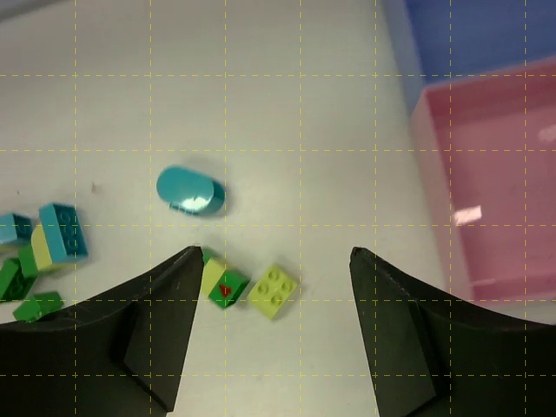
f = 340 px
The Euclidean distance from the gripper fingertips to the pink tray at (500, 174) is 0.260 m.
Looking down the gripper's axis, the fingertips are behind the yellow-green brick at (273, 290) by 0.067 m.
